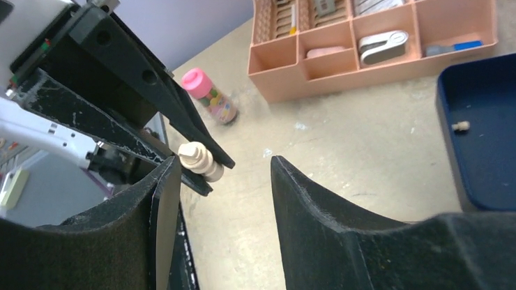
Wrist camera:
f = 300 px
Give the lateral move that would center the gripper on the blue tray at x=476, y=84.
(A) right by 327 mm
(B) left by 327 mm
Answer: (A) right by 327 mm
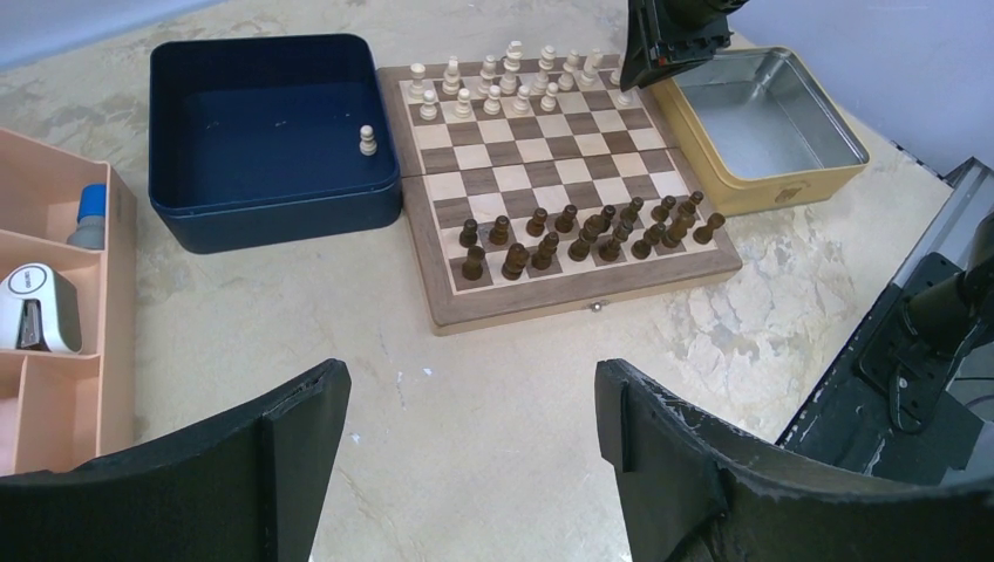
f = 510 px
Give the lateral move that would center the gripper on the chessboard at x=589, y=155.
(A) right by 91 mm
(B) left by 91 mm
Answer: (A) right by 91 mm
